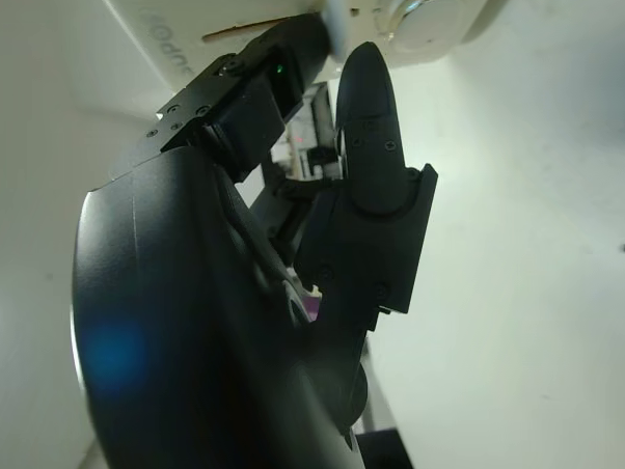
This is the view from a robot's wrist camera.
The z-distance from the camera to the spot at (x=613, y=308) is 9.9 cm.
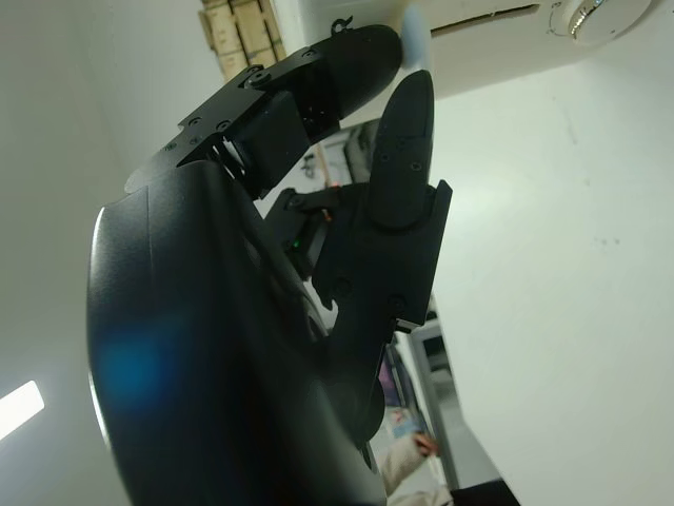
The z-distance from the camera to the spot at (x=574, y=194) is 20.9 cm.
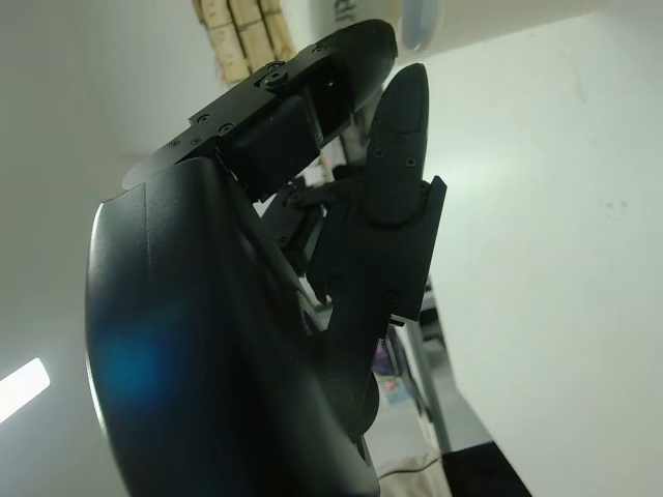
The z-distance from the camera to the spot at (x=487, y=198) is 32.8 cm.
